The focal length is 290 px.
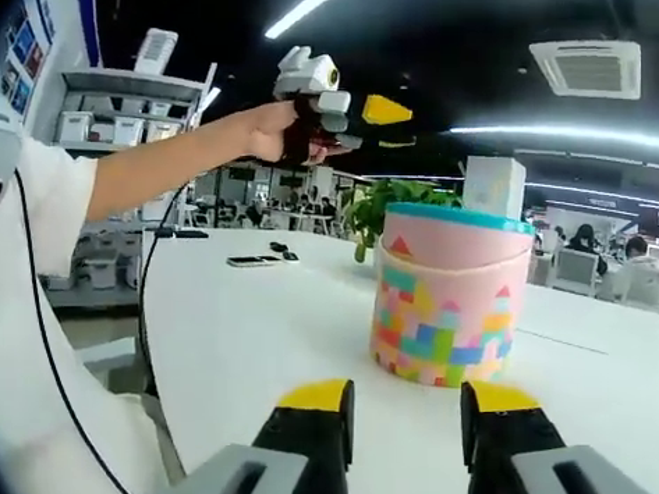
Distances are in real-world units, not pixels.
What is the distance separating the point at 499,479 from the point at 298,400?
0.066 metres

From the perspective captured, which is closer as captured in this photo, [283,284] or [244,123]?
[244,123]

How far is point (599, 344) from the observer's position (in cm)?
36.0

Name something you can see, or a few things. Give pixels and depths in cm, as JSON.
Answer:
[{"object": "potted plant", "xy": [365, 212], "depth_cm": 78.0}]

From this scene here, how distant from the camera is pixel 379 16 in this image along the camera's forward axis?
6.531 ft

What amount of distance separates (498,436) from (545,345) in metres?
0.474

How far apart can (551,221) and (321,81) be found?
6.090 metres

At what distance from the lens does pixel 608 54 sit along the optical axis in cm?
103.3

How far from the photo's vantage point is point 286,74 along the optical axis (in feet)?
1.054

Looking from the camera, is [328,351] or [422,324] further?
[328,351]

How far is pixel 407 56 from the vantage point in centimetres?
255.3

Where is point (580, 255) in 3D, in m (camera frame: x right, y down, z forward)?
(2.140, 0.068, 1.845)

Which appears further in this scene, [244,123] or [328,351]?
[328,351]

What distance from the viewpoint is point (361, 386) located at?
0.294 m

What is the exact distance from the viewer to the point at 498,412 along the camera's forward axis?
2.83 inches

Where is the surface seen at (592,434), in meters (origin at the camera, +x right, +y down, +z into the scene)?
(0.245, 0.194, 0.153)

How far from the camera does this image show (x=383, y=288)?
346 millimetres

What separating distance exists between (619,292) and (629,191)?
4325 mm
